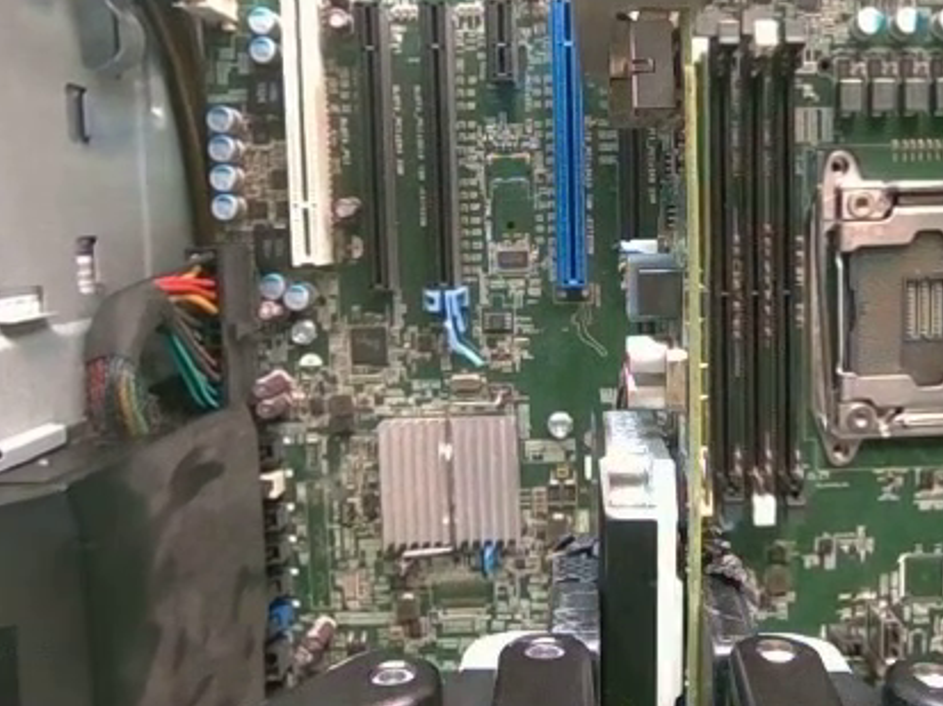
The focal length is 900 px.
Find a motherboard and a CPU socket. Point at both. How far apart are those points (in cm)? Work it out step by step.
Motherboard: at (939, 353), depth ≈ 29.6 cm
CPU socket: at (925, 266), depth ≈ 29.3 cm
Difference in the image plane ≈ 2.9 cm
Depth difference = 29.6 - 29.3 = 0.3 cm
Total distance = sqrt(difference in the image plane^2 + depth difference^2) = sqrt(2.9^2 + 0.3^2) = 2.9 cm
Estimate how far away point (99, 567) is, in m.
0.18
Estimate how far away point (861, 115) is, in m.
0.29
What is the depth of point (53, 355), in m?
0.21
